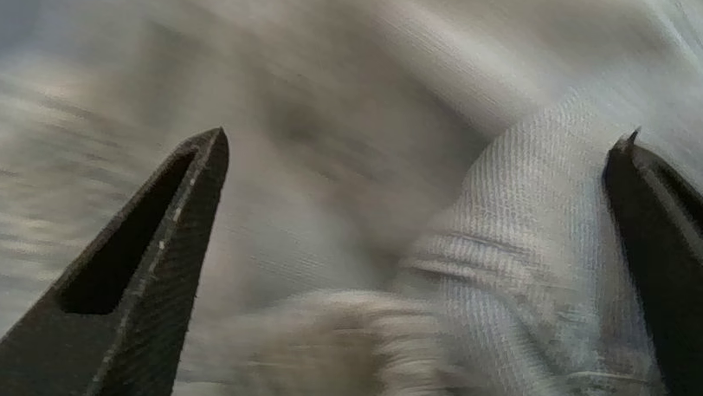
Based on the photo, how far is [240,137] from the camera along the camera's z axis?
15.8cm

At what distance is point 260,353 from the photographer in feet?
0.466

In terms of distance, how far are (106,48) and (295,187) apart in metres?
0.086

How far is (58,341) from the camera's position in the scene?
7.5cm

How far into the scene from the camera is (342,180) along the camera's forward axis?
15.1 cm

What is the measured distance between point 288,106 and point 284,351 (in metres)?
0.065

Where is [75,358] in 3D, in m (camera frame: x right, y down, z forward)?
(-0.035, 0.020, 0.073)

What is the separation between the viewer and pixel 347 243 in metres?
0.148

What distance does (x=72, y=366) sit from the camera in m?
0.072

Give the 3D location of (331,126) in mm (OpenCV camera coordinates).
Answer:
(-5, -19, 152)

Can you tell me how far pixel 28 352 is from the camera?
0.243 feet

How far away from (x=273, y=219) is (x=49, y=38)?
110 mm

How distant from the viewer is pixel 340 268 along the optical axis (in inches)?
5.74

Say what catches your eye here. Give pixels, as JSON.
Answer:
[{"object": "shorts", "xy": [526, 215]}]
